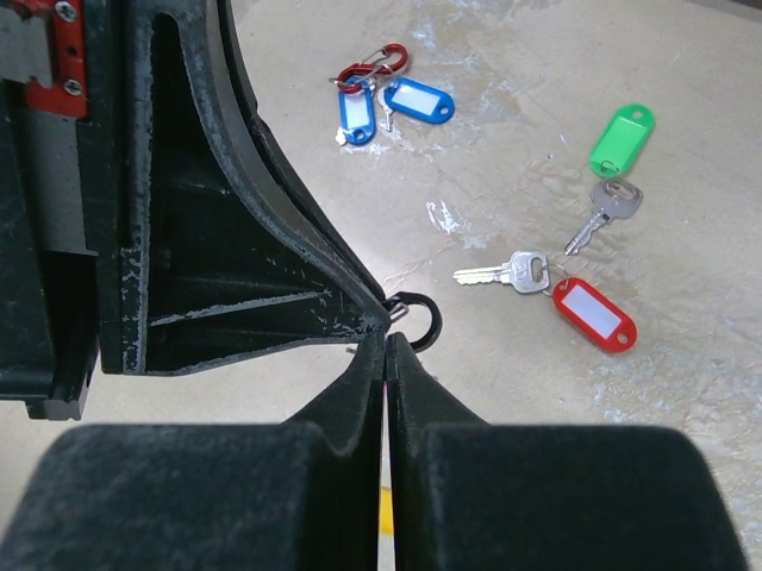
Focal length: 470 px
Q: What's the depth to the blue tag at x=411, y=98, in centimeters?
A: 30.3
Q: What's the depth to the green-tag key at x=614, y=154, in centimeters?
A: 26.2
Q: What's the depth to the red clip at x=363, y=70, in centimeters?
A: 31.3
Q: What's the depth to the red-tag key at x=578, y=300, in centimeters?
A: 25.0
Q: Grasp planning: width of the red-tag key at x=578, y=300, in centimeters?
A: 2.1
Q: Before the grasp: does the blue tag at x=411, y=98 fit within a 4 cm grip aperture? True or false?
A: True.
